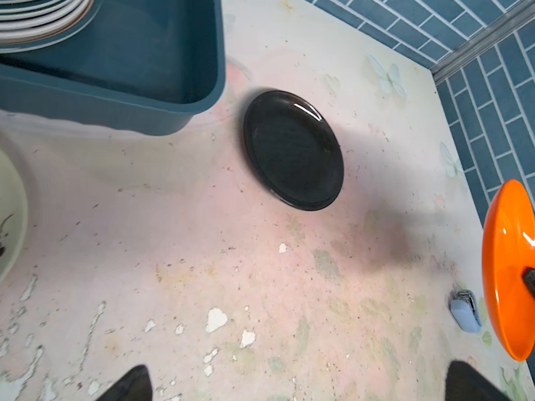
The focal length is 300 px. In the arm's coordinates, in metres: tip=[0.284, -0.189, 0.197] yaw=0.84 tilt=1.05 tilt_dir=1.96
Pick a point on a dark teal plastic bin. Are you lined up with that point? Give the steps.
Dark teal plastic bin: pixel (137, 73)
Spot straight below the gripper: (146, 363)
Offset right in the image ≈ -0.054 m
Offset up in the image ≈ 0.236 m
Image right, in the arm's axes = (cos(yaw), sin(yaw)) = (cos(0.84), sin(0.84)) = (0.667, 0.745)
Image up, in the arm's axes = (-sin(yaw), cos(yaw)) = (-0.745, 0.667)
Move = offset right × image right + offset up × image up = -0.054 × (0.667, 0.745) + 0.236 × (-0.745, 0.667) = (-0.212, 0.117) m
Goal = tip + move = (0.284, -0.189) + (-0.212, 0.117) = (0.072, -0.072) m
Length of the move = √((-0.212)² + 0.117²) = 0.242 m
Lined up (within 0.02 m)? 0.242 ≥ 0.02, so no
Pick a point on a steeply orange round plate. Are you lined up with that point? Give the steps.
Steeply orange round plate: pixel (510, 239)
Spot straight below the gripper: (146, 363)
Offset right in the image ≈ 0.278 m
Offset up in the image ≈ 0.097 m
Image right, in the arm's axes = (cos(yaw), sin(yaw)) = (cos(0.84), sin(0.84)) = (0.667, 0.745)
Image up, in the arm's axes = (-sin(yaw), cos(yaw)) = (-0.745, 0.667)
Move = offset right × image right + offset up × image up = 0.278 × (0.667, 0.745) + 0.097 × (-0.745, 0.667) = (0.113, 0.272) m
Goal = tip + move = (0.284, -0.189) + (0.113, 0.272) = (0.397, 0.083) m
Length of the move = √(0.113² + 0.272²) = 0.295 m
Lined up (within 0.02 m)? 0.295 ≥ 0.02, so no
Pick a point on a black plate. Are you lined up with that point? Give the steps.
Black plate: pixel (289, 138)
Spot straight below the gripper: (146, 363)
Offset right in the image ≈ 0.121 m
Offset up in the image ≈ 0.235 m
Image right, in the arm's axes = (cos(yaw), sin(yaw)) = (cos(0.84), sin(0.84)) = (0.667, 0.745)
Image up, in the arm's axes = (-sin(yaw), cos(yaw)) = (-0.745, 0.667)
Move = offset right × image right + offset up × image up = 0.121 × (0.667, 0.745) + 0.235 × (-0.745, 0.667) = (-0.094, 0.247) m
Goal = tip + move = (0.284, -0.189) + (-0.094, 0.247) = (0.190, 0.058) m
Length of the move = √((-0.094)² + 0.247²) = 0.264 m
Lined up (within 0.02 m)? 0.264 ≥ 0.02, so no
